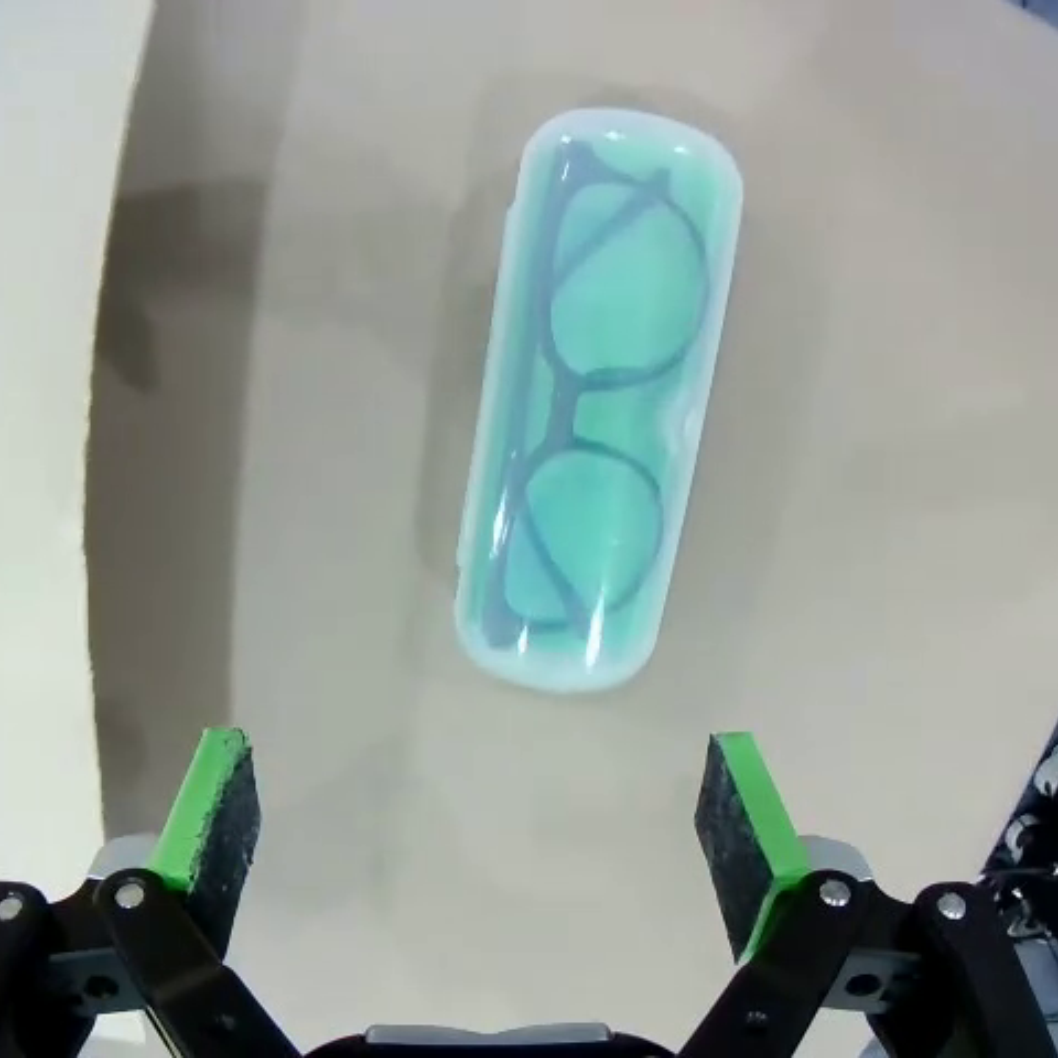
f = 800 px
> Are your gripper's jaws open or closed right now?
My gripper is open.
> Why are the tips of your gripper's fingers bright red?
They're green and black, not red.
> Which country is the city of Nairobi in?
Nairobi is in Kenya.
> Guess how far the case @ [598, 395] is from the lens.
I'd estimate 20.8 cm.
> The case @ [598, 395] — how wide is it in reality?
roughly 6.2 cm
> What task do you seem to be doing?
I seem to be reaching to pick up a glasses case.
